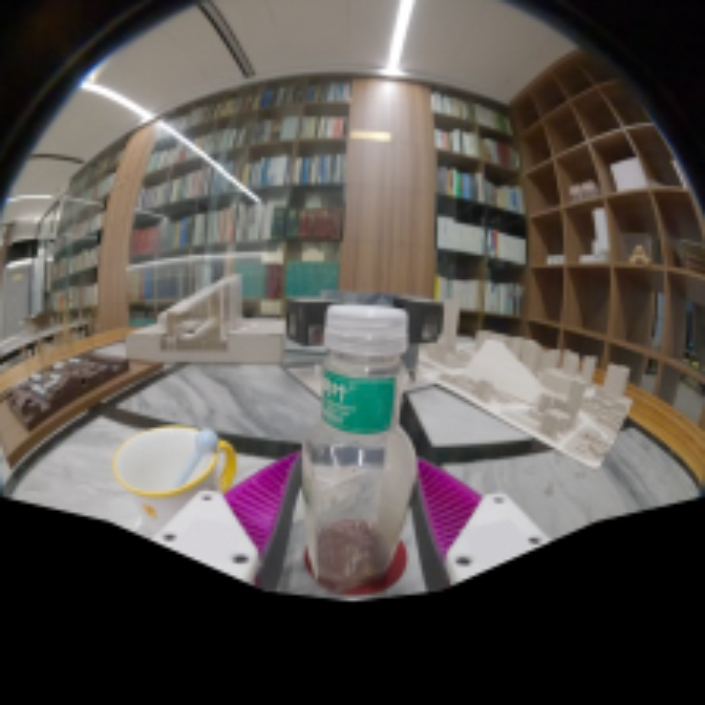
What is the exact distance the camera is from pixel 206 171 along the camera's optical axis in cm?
185.9

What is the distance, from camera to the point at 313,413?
47.3cm

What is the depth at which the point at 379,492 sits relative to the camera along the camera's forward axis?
4.77 inches

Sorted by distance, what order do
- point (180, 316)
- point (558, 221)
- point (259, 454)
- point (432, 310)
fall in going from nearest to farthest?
1. point (259, 454)
2. point (432, 310)
3. point (180, 316)
4. point (558, 221)

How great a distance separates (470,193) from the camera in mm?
1953

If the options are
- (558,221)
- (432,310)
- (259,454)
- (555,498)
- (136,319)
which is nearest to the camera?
(555,498)

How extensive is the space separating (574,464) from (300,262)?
2.14m

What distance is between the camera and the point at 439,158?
2008 millimetres

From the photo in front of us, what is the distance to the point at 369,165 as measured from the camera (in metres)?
1.89

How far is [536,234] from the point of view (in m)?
1.96

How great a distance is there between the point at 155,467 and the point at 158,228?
2.82m

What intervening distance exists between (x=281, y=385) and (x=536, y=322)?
2460mm

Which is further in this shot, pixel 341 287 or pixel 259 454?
pixel 341 287

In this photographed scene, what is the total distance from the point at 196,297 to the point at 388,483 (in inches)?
32.48

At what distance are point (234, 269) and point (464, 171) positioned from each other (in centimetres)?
238.4

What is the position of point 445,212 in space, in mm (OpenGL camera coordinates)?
(861, 1297, -2228)

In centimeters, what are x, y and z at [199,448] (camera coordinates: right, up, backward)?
(-11.8, -7.5, -17.9)

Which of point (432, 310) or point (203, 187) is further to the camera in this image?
point (203, 187)

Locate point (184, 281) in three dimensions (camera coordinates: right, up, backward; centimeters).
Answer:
(-153.4, 63.7, -210.4)

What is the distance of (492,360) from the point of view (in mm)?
669

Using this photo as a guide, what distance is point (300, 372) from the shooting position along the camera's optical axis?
67.2 centimetres

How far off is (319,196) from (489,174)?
173.8 cm

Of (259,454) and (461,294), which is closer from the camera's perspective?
(259,454)
